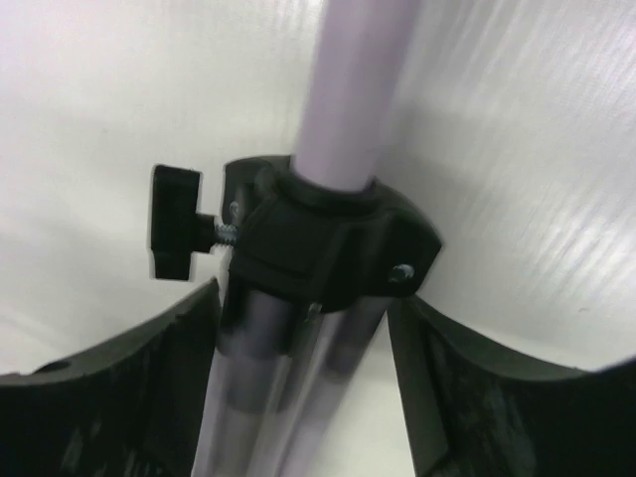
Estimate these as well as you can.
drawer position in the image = Not in frame.
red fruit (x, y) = Not in this picture.
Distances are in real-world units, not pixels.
est. distance the spot at pixel (x=557, y=17) to the spot at pixel (x=21, y=202) = 236 mm.
camera proximity the spot at pixel (x=451, y=433) vs the spot at pixel (x=83, y=46) = The spot at pixel (x=451, y=433).
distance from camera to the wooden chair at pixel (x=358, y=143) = No wooden chair visible.
the hub at pixel (x=318, y=243) depth value = 91 mm.
